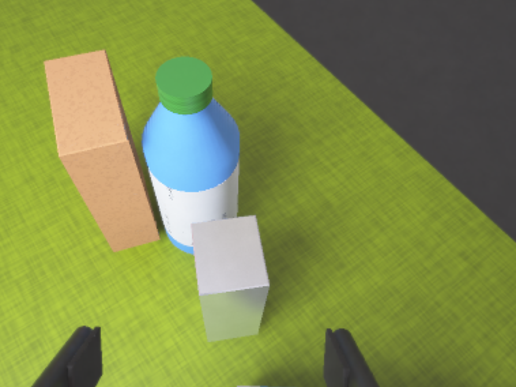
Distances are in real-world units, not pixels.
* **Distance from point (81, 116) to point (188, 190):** 7.6 centimeters
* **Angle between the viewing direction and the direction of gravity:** 32 degrees
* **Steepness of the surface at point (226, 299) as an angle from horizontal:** 90 degrees
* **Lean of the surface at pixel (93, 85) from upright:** 90 degrees
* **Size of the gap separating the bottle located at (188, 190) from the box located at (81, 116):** 0.6 centimeters
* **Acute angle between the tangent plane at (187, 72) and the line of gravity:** 90 degrees
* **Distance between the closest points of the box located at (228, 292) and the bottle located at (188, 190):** 2.8 centimeters
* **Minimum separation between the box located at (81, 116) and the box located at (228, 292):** 5.5 centimeters
